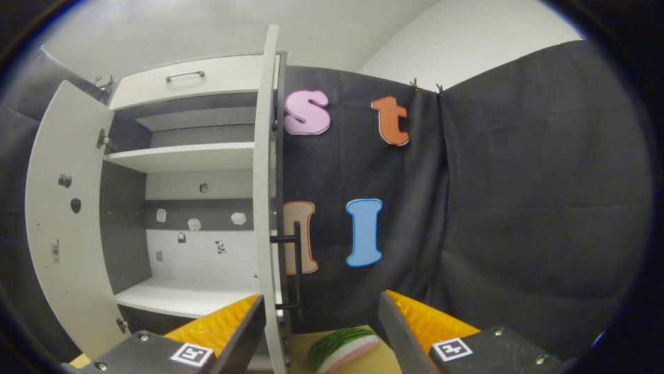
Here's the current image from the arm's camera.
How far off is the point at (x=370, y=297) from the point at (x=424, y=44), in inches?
Approximately 96.1 inches.

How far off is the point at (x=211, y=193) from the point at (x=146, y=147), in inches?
Approximately 13.8 inches.

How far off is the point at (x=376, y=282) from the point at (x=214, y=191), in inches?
Approximately 31.1 inches.

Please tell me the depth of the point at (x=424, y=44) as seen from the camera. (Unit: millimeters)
Approximately 1696 millimeters.

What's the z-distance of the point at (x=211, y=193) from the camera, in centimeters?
Approximately 71.7 centimeters.

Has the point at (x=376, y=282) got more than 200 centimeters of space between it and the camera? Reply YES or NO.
NO.

